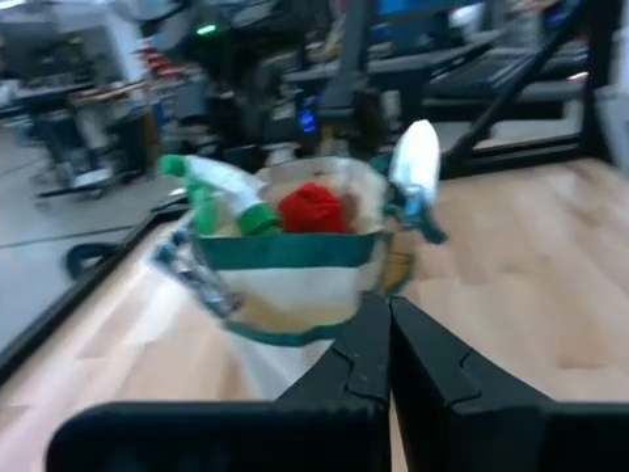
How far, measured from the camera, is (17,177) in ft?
17.066

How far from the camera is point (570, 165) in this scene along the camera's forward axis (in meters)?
0.632

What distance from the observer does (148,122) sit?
4.164 m

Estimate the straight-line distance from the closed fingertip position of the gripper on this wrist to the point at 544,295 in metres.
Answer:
0.336

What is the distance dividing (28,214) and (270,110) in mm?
4298

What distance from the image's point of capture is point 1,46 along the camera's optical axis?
3.588 meters

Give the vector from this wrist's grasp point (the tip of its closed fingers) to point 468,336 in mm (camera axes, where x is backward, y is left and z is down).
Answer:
(-248, -114, 67)

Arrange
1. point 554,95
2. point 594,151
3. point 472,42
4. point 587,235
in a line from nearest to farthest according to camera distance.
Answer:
point 587,235 → point 594,151 → point 554,95 → point 472,42

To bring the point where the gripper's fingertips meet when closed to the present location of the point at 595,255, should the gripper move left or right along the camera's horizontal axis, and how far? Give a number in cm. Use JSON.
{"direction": "right", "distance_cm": 27.3}

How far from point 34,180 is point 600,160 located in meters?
5.555

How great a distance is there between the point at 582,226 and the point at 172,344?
47.2cm

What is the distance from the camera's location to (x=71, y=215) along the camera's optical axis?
3.735 m

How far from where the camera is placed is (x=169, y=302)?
0.513 m

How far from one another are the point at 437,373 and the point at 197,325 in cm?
42.5

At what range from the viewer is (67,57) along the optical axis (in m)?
3.831

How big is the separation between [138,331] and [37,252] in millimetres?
3282

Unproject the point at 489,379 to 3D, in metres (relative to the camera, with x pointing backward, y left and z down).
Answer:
(-0.062, -0.026, 0.022)

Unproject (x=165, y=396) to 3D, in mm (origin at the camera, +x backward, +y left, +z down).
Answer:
(-374, 127, 138)

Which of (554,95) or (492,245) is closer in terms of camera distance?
(492,245)

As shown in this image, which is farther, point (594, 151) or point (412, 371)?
point (594, 151)

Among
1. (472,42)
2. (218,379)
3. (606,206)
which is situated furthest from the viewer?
(472,42)

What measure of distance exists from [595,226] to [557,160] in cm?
23.1

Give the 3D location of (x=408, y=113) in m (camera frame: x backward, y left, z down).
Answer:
(-1.013, -0.228, -0.296)

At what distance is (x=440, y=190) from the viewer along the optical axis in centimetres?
64.4

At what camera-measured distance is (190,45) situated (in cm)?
43.9

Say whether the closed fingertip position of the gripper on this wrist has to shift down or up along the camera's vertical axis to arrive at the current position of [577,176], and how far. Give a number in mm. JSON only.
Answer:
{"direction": "up", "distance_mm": 108}
